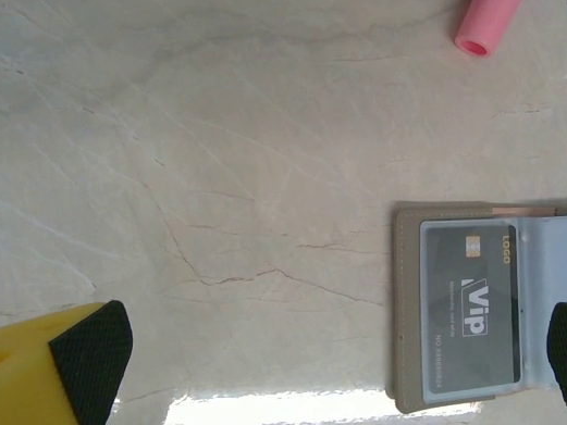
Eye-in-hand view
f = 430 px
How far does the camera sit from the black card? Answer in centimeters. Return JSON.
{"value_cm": 22.5}
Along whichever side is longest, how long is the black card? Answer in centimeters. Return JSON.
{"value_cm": 8.6}
